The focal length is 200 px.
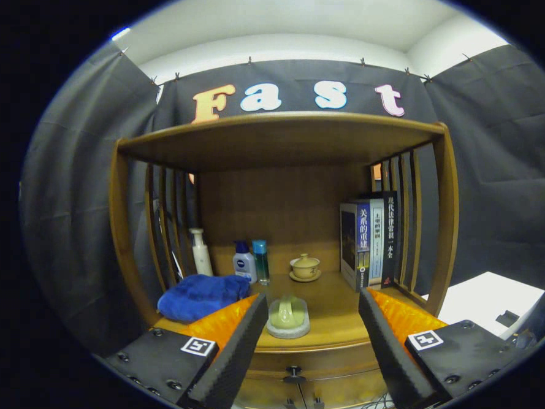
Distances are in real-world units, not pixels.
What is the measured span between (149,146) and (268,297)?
45.8 centimetres

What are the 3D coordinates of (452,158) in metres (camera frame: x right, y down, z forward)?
(0.268, -0.089, 0.208)

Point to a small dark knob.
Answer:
(293,373)

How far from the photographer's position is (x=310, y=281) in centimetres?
52.3

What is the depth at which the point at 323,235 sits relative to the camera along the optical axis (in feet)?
1.95

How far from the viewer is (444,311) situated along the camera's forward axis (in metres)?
0.36

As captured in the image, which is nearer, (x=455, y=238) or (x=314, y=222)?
(x=455, y=238)

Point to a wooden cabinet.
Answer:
(124, 230)

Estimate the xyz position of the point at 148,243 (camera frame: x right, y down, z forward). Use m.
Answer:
(-0.731, 0.239, 0.980)

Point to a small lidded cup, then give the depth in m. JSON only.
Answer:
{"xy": [304, 265], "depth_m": 0.506}

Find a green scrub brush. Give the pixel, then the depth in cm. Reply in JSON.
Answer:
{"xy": [288, 316], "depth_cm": 28.9}

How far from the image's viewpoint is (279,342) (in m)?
0.26

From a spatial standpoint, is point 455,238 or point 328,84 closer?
point 455,238

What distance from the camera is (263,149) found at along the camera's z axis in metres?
0.40

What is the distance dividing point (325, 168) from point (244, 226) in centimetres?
32.4

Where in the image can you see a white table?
(482, 301)

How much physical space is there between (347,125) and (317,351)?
15.86 inches

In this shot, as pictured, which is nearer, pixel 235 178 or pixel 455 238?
pixel 455 238

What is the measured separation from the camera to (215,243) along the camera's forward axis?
62.6 centimetres

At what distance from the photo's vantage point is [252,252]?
57.7cm

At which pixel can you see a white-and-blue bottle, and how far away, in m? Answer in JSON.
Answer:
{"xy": [244, 262], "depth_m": 0.532}

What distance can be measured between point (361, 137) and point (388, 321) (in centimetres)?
31.9

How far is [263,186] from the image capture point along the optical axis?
2.002ft
